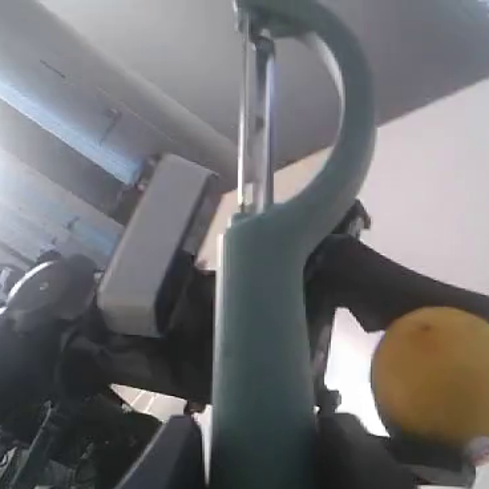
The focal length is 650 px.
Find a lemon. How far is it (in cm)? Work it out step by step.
Position in the image: (448, 376)
Edges: (447, 307), (447, 444)
Size in pixels = 444 - 307 = 137 px
Real size ≈ 5.3 cm
Distance = focal length · real size / size in pixels = 650 · 5.3 / 137 = 25.1 cm
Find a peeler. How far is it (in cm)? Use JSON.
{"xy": [266, 400], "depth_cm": 10.5}
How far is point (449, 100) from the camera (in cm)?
99.2
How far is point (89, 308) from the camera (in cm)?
33.4
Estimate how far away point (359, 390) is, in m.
0.722
